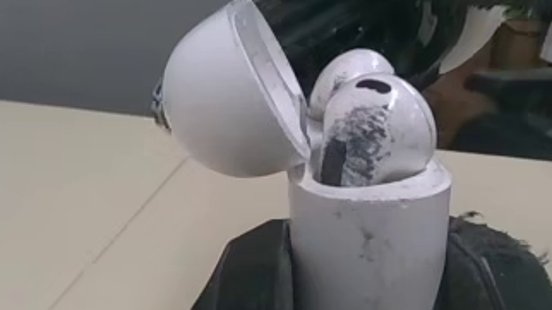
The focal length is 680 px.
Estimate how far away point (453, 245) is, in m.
0.083
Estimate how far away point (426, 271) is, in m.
0.081
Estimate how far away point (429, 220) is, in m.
0.079
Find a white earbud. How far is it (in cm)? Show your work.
Position in the image: (379, 122)
Edges: (323, 130), (434, 130)
Size in pixels = 434 - 323 = 111 px
Physical size ~ 1.3 cm
Depth = focal length * physical size / size in pixels = 680 * 1.3 / 111 = 8.0 cm
